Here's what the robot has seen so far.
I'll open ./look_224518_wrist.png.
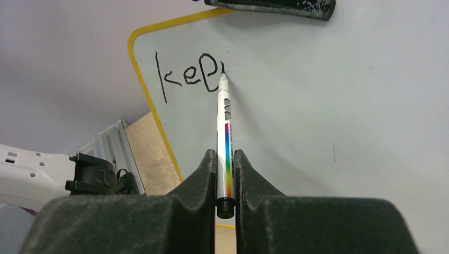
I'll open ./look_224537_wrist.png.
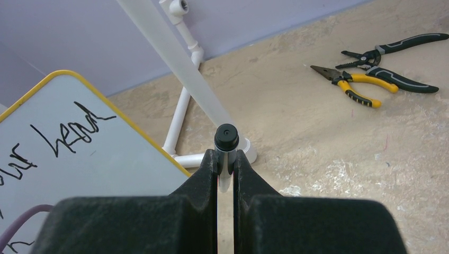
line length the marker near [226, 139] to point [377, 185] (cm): 30.0
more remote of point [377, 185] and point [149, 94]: point [149, 94]
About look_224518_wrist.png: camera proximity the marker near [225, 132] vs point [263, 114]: marker near [225, 132]
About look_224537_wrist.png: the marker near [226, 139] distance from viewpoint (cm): 11.2
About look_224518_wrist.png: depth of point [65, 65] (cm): 48.8
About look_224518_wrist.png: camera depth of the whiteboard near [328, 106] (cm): 19.2
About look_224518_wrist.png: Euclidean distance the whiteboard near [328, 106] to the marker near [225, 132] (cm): 9.5
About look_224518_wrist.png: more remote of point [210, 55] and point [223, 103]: point [210, 55]
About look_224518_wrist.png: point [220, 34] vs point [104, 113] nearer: point [220, 34]
